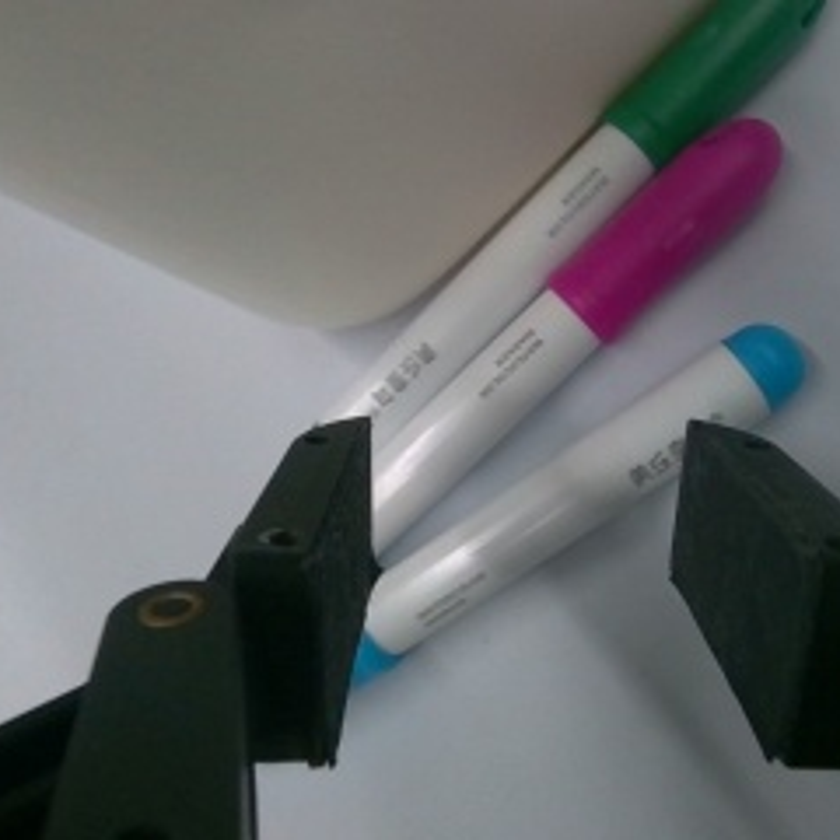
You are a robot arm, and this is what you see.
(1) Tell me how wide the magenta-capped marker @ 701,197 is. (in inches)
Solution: 0.6 in
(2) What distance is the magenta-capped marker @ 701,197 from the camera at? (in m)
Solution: 0.135 m
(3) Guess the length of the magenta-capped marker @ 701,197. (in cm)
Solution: 4.6 cm
